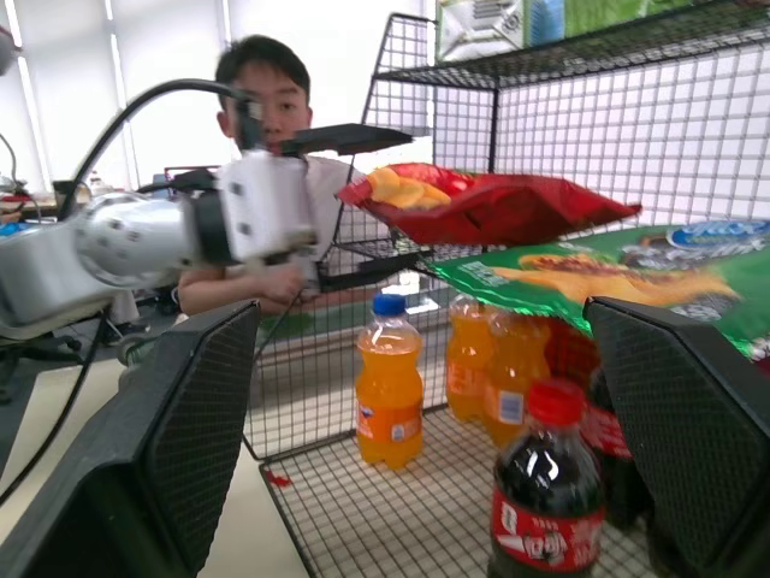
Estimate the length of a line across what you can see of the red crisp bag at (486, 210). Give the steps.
Physical size ≈ 19.4 cm
Endpoints: (338, 195), (606, 223)
Size in the image = √((606 − 338)² + (223 − 195)²) = 269 px
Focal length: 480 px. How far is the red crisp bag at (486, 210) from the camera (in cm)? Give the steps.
Distance = focal length × physical size / size in the image = 480 × 19.4 / 269 = 34.6 cm
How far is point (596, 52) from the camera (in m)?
0.326
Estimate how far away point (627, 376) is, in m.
0.087
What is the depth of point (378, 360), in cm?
40.9
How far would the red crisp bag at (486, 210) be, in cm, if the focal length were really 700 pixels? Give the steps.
Distance = focal length × physical size / size in the image = 700 × 19.4 / 269 = 50.5 cm
